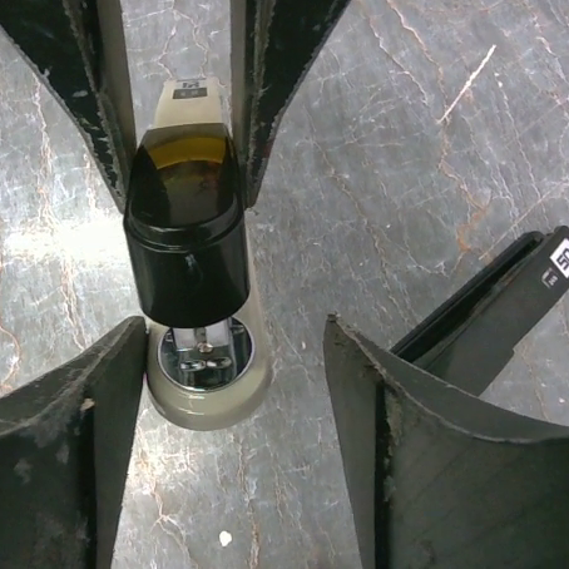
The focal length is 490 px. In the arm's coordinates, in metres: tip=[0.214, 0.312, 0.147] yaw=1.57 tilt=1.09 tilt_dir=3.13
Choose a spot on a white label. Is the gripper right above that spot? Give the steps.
White label: at (567, 256)
Where the gripper would land: (233, 328)
Error right in the picture ≈ 0.175 m
Error up in the picture ≈ 0.044 m
Picture right, in the arm's axes = (cos(yaw), sin(yaw)) = (cos(1.57), sin(1.57)) = (0.001, 1.000)
Picture up, in the arm's axes = (-sin(yaw), cos(yaw)) = (-1.000, 0.001)
Move = error right * picture right + error up * picture up = 0.175 * (0.001, 1.000) + 0.044 * (-1.000, 0.001) = (-0.044, 0.175) m
Target = tip + move = (0.214, 0.312) + (-0.044, 0.175) = (0.170, 0.487) m
Distance to move = sqrt((-0.044)^2 + 0.175^2) = 0.180 m
Lined up (within 0.02 m)? 0.180 >= 0.02, so no
